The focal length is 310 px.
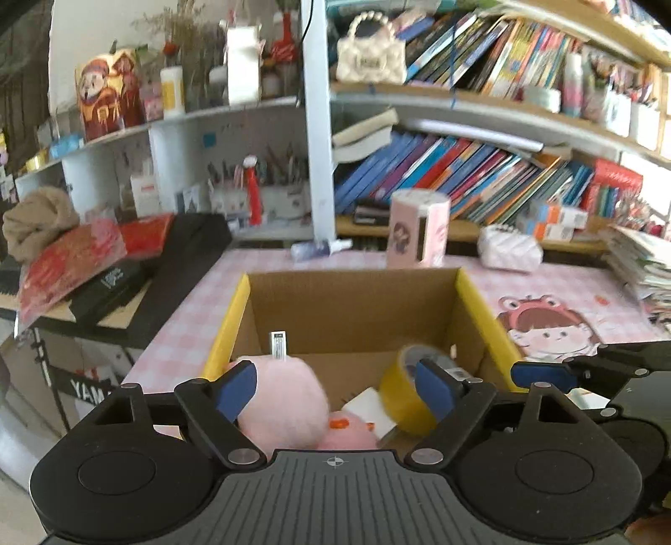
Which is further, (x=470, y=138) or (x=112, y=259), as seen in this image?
(x=470, y=138)

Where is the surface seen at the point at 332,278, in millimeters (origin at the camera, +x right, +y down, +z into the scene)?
(-5, -11, 327)

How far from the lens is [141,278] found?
0.476m

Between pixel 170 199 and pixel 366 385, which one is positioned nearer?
pixel 366 385

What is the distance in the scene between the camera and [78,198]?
71.0cm

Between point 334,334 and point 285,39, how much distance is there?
60.6cm

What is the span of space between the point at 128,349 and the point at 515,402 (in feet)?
1.750

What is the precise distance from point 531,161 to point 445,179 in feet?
0.721

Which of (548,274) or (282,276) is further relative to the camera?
(548,274)

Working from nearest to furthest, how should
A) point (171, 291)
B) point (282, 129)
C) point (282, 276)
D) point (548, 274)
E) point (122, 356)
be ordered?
point (282, 276), point (171, 291), point (548, 274), point (282, 129), point (122, 356)

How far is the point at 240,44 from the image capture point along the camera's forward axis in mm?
383

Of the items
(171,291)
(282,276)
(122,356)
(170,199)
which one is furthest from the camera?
(122,356)

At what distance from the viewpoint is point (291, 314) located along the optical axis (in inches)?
13.69

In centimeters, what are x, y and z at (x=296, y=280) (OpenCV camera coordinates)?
(-4.3, -1.0, 32.7)

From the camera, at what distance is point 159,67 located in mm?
612

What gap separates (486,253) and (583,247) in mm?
314

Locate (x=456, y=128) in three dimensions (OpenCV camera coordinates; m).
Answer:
(0.236, -0.319, 0.526)

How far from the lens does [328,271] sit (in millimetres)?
324

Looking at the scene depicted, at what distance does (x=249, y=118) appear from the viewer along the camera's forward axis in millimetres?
768

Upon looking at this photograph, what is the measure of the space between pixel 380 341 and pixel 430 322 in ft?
0.212

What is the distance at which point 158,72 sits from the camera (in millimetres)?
620

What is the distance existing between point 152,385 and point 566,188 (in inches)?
35.22

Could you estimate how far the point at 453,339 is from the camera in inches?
13.36
